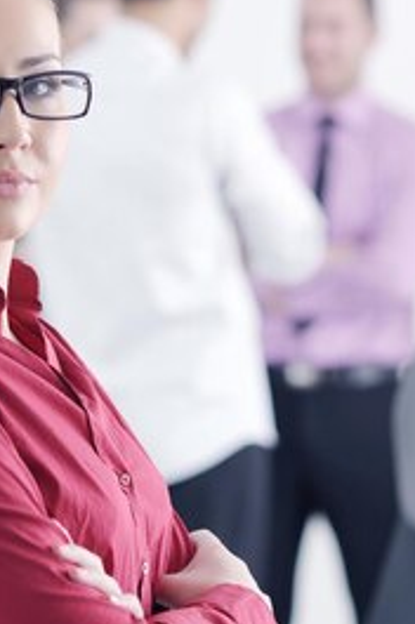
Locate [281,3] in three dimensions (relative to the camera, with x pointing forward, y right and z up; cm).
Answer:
(497, 17, 73)

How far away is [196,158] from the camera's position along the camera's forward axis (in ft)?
11.6

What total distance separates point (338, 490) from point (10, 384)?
2.86 m

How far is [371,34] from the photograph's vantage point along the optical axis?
15.6ft

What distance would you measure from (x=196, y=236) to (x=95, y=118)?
27cm

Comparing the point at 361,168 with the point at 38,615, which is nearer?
the point at 38,615

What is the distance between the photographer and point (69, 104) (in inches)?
60.4

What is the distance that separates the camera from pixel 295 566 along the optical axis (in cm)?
442

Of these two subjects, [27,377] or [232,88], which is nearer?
[27,377]

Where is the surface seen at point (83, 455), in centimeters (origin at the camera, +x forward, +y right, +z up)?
(152, -9, -10)

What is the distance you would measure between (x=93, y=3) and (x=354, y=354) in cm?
93

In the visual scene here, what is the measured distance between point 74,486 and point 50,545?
4.1 inches

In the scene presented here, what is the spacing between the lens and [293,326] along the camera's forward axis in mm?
4484

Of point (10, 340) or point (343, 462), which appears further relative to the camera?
point (343, 462)

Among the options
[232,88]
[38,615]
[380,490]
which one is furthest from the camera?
[380,490]

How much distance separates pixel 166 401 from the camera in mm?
3629

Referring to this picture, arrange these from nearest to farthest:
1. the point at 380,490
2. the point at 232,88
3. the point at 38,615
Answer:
1. the point at 38,615
2. the point at 232,88
3. the point at 380,490

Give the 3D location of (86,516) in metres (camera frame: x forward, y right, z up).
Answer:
(1.51, -0.09, -0.15)

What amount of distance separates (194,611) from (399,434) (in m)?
1.26

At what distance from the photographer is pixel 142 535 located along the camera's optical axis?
1599 millimetres

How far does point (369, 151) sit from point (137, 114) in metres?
1.33

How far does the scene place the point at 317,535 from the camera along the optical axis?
509 centimetres

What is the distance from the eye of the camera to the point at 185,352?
363 centimetres
